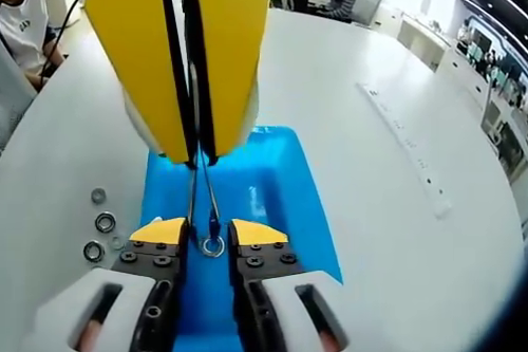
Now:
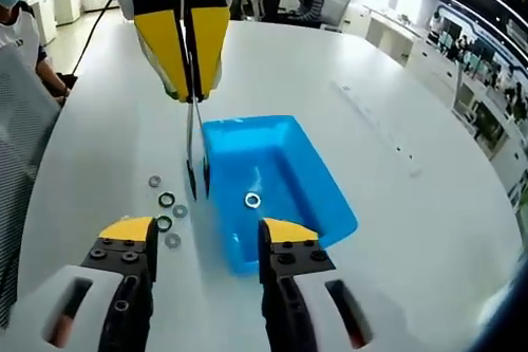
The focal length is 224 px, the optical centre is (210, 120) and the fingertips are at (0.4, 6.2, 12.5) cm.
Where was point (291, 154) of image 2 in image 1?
[284, 178]
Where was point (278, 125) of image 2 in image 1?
[275, 140]
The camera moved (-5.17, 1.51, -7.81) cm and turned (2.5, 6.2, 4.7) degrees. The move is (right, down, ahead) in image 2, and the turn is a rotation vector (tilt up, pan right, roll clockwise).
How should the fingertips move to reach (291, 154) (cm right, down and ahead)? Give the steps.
In image 1: (284, 178)
Lens distortion: small
Without the rotation = (284, 178) rotated by (-2.5, -6.2, -4.7) degrees = (263, 181)
Parallax in x = 263 - 291 = -28 px
Pixels from centre = 263 - 210 = 53 px
Depth = (focal length · move right - pixels from centre · move ahead) / parallax = (224 · (-5.17) - 53 · (-7.81)) / (-28) = (-1158.08 - (-413.93)) / (-28) = -744.15 / (-28) = 26.6 cm
Right of the camera ≈ 10.2 cm
Down from the camera ≈ 4.3 cm
Offset = (right, down, depth) - fingertips = (10.2, 4.3, 26.6) - (0.4, 6.2, 12.5) = (9.8, -1.9, 14.1) cm
If I closed now, would that point be between the fingertips? no
